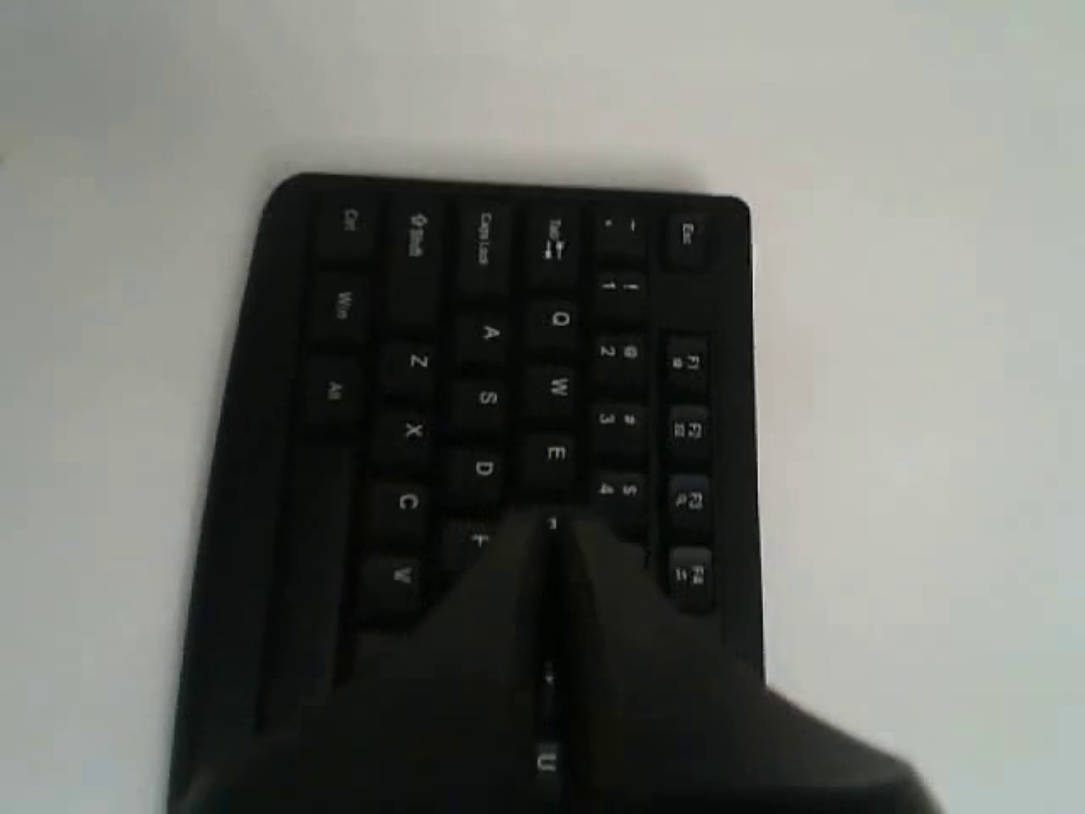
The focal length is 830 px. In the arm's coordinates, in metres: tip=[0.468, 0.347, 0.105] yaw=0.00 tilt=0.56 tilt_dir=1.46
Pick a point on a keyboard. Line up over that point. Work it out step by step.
Keyboard: at (461, 351)
Going straight down, the gripper lands at: (509, 576)
Error right in the picture ~ -0.016 m
Error up in the picture ~ 0.059 m
Picture right, in the arm's axes = (cos(yaw), sin(yaw)) = (cos(0.00), sin(0.00)) = (1.000, 0.000)
Picture up, in the arm's axes = (-sin(yaw), cos(yaw)) = (0.000, 1.000)
Move = error right * picture right + error up * picture up = -0.016 * (1.000, 0.000) + 0.059 * (0.000, 1.000) = (-0.016, 0.059) m
Target = tip + move = (0.468, 0.347) + (-0.016, 0.059) = (0.452, 0.406) m
Length of the move = sqrt((-0.016)**2 + 0.059**2) = 0.061 m
Lined up to begin with (within 0.02 m)? 0.061 >= 0.02, so no
